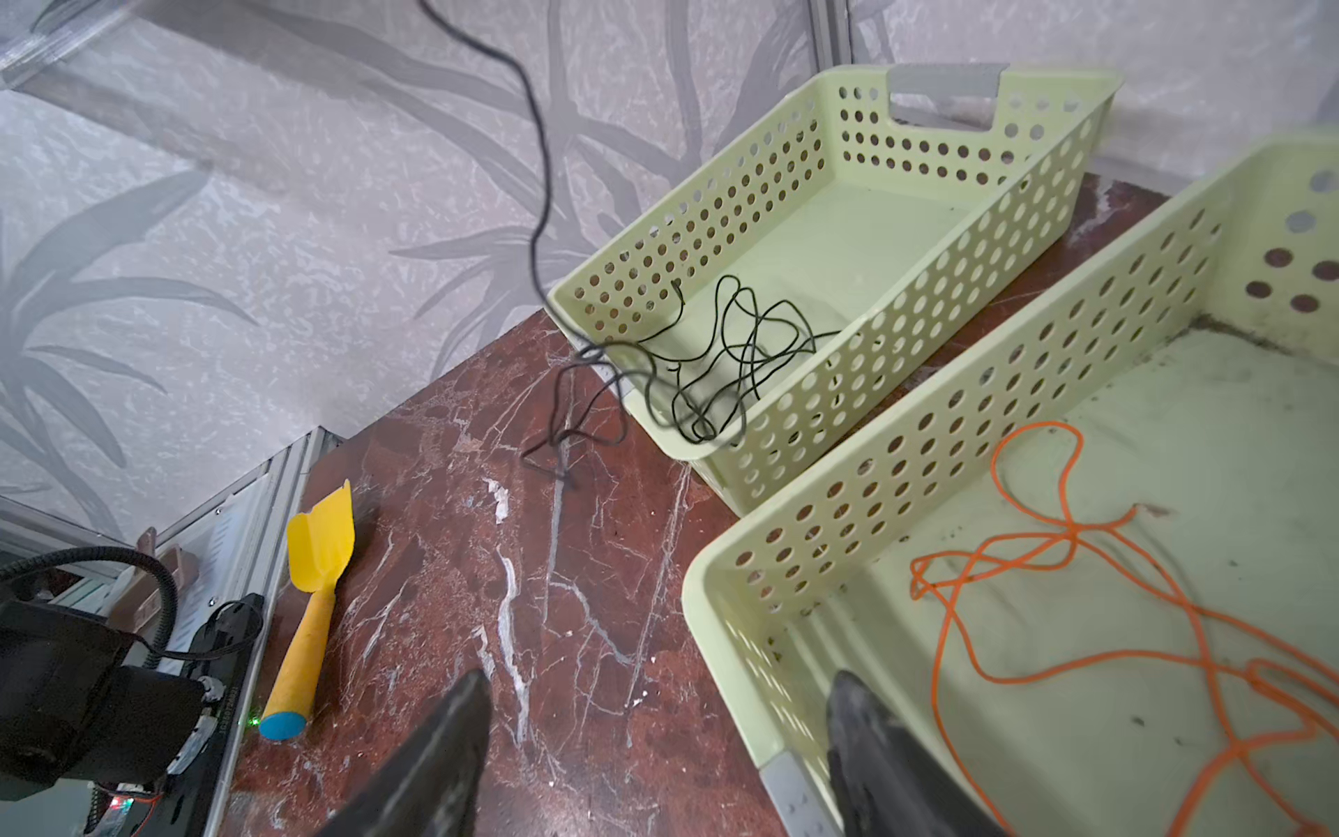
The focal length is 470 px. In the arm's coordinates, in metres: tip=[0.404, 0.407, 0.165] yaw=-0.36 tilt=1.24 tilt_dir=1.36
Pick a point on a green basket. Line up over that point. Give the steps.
Green basket: pixel (853, 210)
Going straight down, the gripper lands at: (738, 753)
Gap right in the picture: about 0.127 m
Gap up in the picture: about 0.357 m
Picture right, in the arm's axes = (cos(yaw), sin(yaw)) = (cos(-0.36), sin(-0.36)) = (0.936, -0.352)
Picture up, in the arm's axes = (-sin(yaw), cos(yaw)) = (0.352, 0.936)
Move = gap right * picture right + gap up * picture up = 0.127 * (0.936, -0.352) + 0.357 * (0.352, 0.936) = (0.245, 0.289) m
Goal = tip + move = (0.404, 0.407) + (0.245, 0.289) = (0.649, 0.696) m
Length of the move = sqrt(0.245^2 + 0.289^2) = 0.379 m
Lined up before moving (within 0.02 m)? 0.379 >= 0.02, so no
